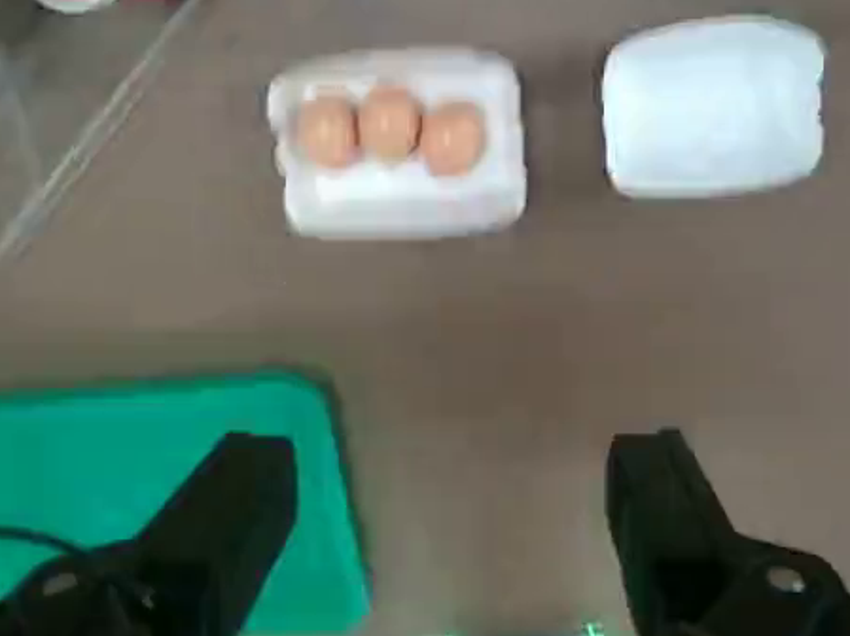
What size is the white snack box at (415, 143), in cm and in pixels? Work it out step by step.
Physical span ~ 17.5 cm
Opposite edges: (274, 153), (522, 136)
Span in pixels = sqrt((522 - 274)**2 + (153 - 136)**2) = 249 px
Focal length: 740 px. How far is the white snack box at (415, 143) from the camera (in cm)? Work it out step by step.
Distance = focal length * physical span / span in pixels = 740 * 17.5 / 249 = 52.0 cm
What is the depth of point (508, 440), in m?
0.61
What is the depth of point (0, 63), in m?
0.52
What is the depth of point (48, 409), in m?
0.60
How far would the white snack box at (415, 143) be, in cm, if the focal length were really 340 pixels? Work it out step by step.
Distance = focal length * physical span / span in pixels = 340 * 17.5 / 249 = 23.9 cm
